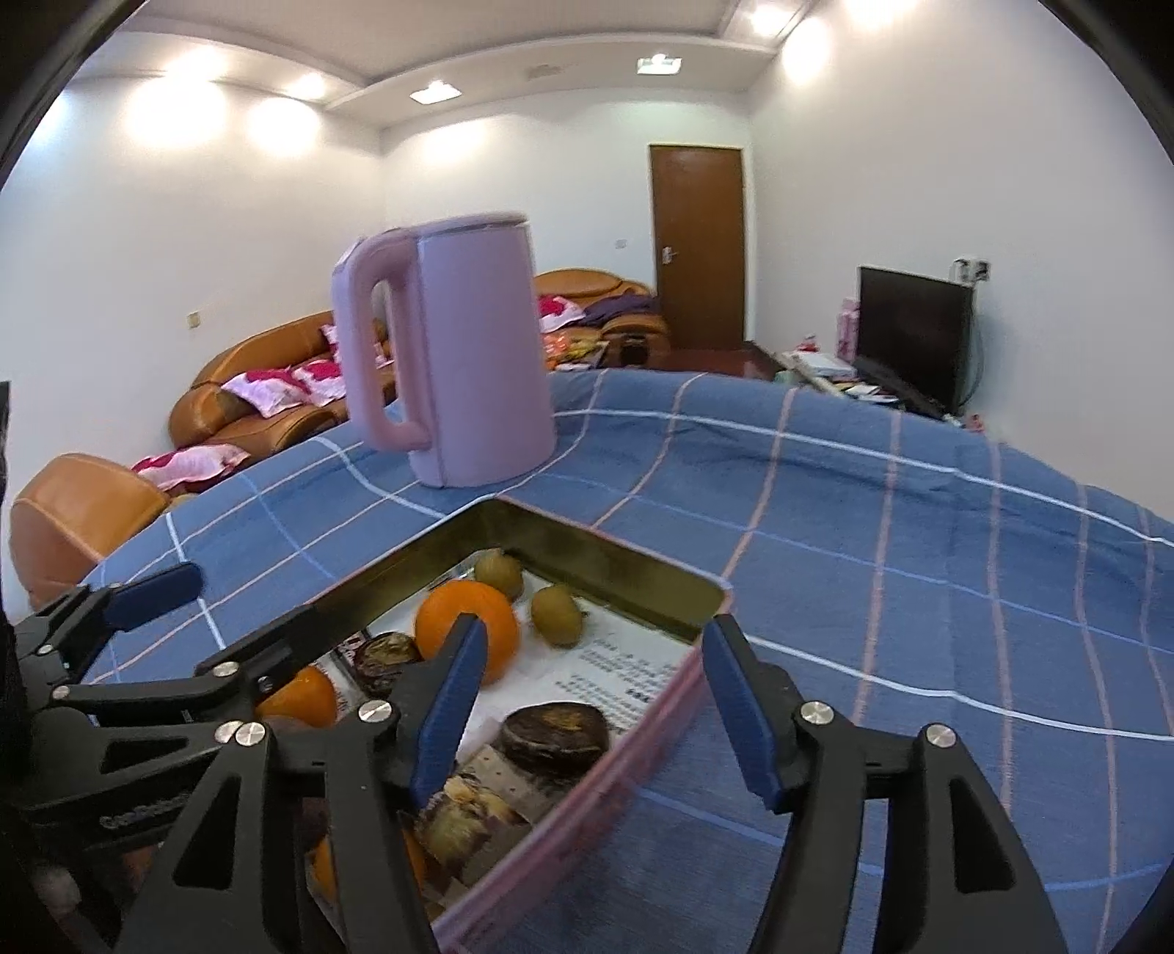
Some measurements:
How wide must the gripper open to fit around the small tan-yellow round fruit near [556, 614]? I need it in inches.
0.9
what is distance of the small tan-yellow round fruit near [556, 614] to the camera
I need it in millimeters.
204
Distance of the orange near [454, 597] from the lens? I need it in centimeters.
18.7
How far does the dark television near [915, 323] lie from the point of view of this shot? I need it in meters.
1.241
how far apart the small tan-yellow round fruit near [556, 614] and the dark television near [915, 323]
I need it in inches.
68.6
